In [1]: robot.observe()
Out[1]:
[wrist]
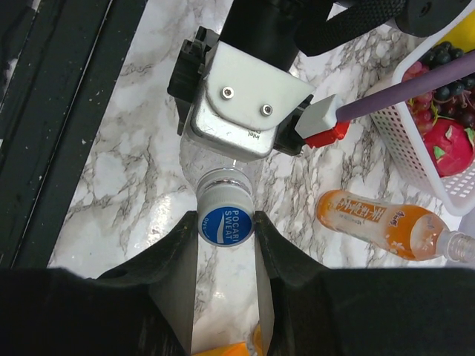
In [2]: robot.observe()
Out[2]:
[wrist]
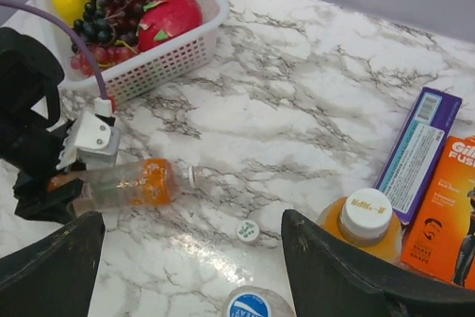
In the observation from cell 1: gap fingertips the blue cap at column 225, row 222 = 0.3 inches
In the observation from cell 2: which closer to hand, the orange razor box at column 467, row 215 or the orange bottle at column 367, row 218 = the orange bottle
